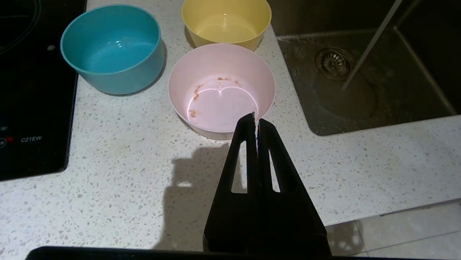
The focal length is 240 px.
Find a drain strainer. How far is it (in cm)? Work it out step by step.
Position in the image: (335, 62)
Endpoints: (317, 53), (349, 71)
Apparent span = √((349 - 317)² + (71 - 53)²) = 37 px
Physical span ≈ 10.4 cm
Distance = focal length · physical span / apparent span = 240 · 10.4 / 37 = 67.5 cm
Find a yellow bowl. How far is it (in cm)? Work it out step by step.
Position in the image: (221, 21)
Endpoints: (186, 25), (268, 25)
Apparent span = 268 - 186 = 82 px
Physical span ≈ 11.5 cm
Distance = focal length · physical span / apparent span = 240 · 11.5 / 82 = 33.7 cm
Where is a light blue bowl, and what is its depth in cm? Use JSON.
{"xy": [112, 51], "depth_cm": 33.0}
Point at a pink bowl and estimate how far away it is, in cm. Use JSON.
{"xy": [221, 83], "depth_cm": 31.7}
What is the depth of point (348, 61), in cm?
66.0
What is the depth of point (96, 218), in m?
0.247
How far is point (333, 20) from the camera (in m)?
0.654
